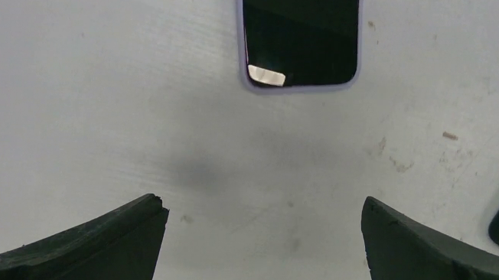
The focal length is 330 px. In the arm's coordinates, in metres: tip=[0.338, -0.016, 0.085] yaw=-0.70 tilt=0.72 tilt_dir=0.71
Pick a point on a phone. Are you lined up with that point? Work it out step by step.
Phone: pixel (298, 11)
Spot straight below the gripper: (249, 169)
Offset right in the image ≈ 0.029 m
Offset up in the image ≈ 0.098 m
Image right, in the arm's axes = (cos(yaw), sin(yaw)) = (cos(-0.70), sin(-0.70)) = (0.765, -0.644)
Image up, in the arm's axes = (-sin(yaw), cos(yaw)) = (0.644, 0.765)
Move = offset right × image right + offset up × image up = 0.029 × (0.765, -0.644) + 0.098 × (0.644, 0.765) = (0.085, 0.056) m
New position = tip + move = (0.338, -0.016) + (0.085, 0.056) = (0.423, 0.040) m
Distance to move = √(0.085² + 0.056²) = 0.102 m
Lined up (within 0.02 m)? 0.102 ≥ 0.02, so no
